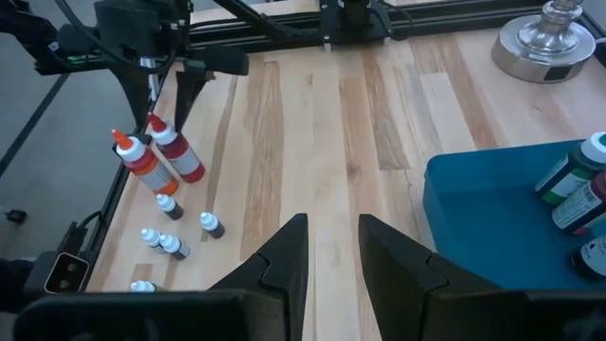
Q1. If your gaze crosses the photo side to side and lands on the orange-tipped bottle at pixel (139, 159) later than the small bottle at pixel (581, 164), which edge is it heading toward, right or left?
Options: right | left
A1. left

Q2. If the left half of the photo were blacked out, could you still see the white cap at pixel (209, 221)?
Options: no | yes
A2. no

Q3. If the image were rotated by 180 degrees, would the orange-tipped bottle at pixel (139, 159) lie to the left or right of the small bottle at pixel (581, 164)?
Options: right | left
A3. right

